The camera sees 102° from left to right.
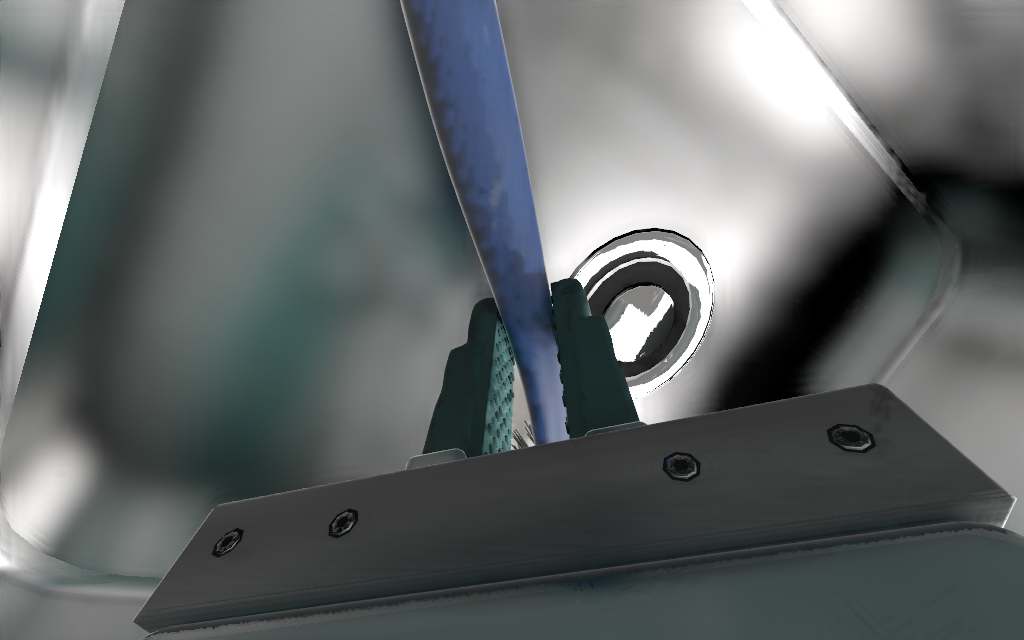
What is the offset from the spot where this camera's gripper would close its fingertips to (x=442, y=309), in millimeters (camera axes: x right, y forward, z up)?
(-36, 17, 1)

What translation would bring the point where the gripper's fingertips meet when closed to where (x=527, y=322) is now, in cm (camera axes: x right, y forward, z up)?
(-0.2, -1.9, -0.4)

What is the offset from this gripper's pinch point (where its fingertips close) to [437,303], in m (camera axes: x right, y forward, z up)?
(-0.037, 0.016, 0.004)

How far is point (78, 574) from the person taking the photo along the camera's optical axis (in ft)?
0.541

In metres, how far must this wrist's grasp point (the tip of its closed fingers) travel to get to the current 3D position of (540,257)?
0.027

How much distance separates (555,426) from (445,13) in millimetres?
127

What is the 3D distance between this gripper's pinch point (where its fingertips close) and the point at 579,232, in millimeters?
46

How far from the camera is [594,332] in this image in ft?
0.363

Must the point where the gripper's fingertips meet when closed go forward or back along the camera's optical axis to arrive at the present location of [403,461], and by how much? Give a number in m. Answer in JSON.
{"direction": "forward", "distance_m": 0.040}

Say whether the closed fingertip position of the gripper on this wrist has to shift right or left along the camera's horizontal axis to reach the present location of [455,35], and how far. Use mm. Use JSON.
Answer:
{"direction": "left", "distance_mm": 22}

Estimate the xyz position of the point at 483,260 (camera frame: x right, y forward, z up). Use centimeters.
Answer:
(-0.9, 13.0, 1.8)

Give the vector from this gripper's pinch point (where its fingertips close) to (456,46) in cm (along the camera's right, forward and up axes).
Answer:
(-2.2, -4.3, 6.9)

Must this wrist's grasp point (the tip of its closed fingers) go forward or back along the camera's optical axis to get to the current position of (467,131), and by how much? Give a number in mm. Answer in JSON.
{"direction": "back", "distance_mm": 37}

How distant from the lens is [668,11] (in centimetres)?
15.2

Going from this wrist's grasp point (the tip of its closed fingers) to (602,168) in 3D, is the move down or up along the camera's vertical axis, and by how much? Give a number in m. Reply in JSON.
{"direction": "up", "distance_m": 0.058}

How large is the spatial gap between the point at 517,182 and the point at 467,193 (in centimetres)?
1.5

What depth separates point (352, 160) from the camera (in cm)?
13.9

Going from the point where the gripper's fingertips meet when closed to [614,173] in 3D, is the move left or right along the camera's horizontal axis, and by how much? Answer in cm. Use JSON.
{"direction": "right", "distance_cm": 3.5}

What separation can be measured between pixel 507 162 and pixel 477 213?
0.056ft

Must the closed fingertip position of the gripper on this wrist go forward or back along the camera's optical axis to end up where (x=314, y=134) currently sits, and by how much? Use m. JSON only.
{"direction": "back", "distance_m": 0.019}
